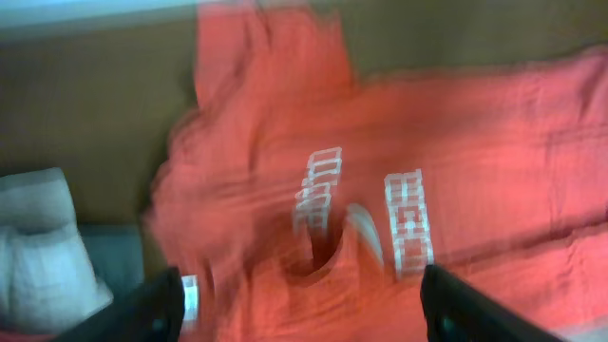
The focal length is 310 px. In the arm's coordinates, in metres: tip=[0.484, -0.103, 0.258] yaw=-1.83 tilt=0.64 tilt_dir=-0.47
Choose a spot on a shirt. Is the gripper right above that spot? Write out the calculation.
Shirt: pixel (381, 190)
Where the gripper would land: (269, 239)
Error right in the image ~ 0.135 m
Error up in the image ~ 0.059 m
Image right, in the arm's axes = (cos(yaw), sin(yaw)) = (cos(-1.83), sin(-1.83)) = (-0.256, -0.967)
Image up, in the arm's axes = (-sin(yaw), cos(yaw)) = (0.967, -0.256)
Move = error right * image right + error up * image up = 0.135 * (-0.256, -0.967) + 0.059 * (0.967, -0.256) = (0.022, -0.146) m
Target = tip + move = (0.484, -0.103) + (0.022, -0.146) = (0.506, -0.249) m
Distance to move = sqrt(0.022**2 + (-0.146)**2) = 0.148 m
Lined up (within 0.02 m)? 0.148 >= 0.02, so no
